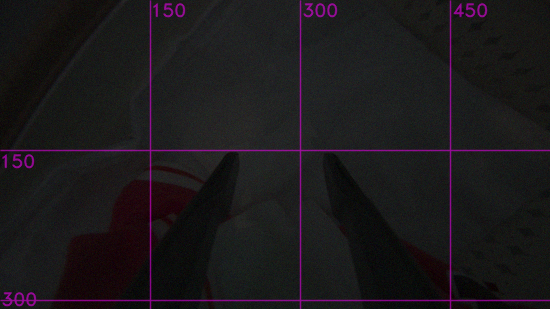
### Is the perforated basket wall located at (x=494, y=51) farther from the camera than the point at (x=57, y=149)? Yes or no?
No.

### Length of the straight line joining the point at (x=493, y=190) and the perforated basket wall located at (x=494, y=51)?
91 mm.

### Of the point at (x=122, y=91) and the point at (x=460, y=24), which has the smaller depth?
The point at (x=460, y=24).

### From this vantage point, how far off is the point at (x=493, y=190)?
135 mm.

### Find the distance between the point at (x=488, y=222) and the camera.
135 mm.

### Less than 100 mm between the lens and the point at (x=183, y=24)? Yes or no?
No.

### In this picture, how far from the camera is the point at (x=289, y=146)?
157 mm.

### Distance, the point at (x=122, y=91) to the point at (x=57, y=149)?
97 mm.

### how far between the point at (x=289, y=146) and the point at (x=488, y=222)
145 mm.

